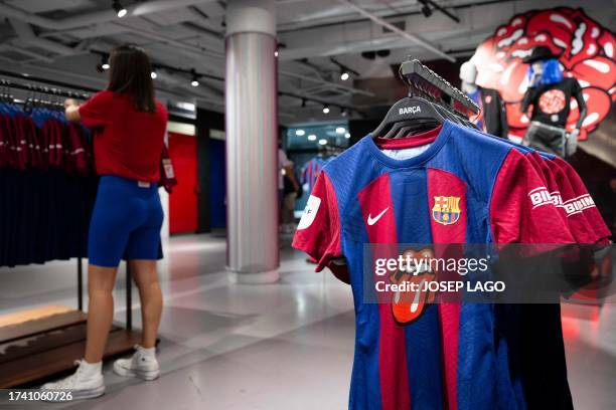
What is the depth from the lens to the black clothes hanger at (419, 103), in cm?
133.0
